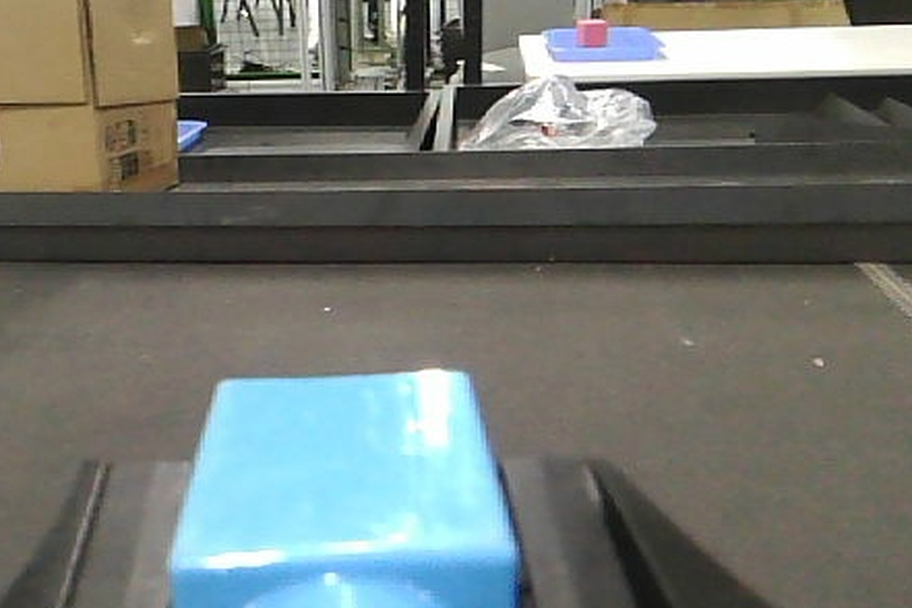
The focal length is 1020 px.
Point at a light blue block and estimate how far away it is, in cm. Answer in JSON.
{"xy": [348, 565], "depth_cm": 8.6}
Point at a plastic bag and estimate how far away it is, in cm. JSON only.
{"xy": [544, 114], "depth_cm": 162.9}
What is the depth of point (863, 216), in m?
0.912
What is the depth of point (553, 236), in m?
0.966
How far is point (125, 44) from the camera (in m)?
1.079
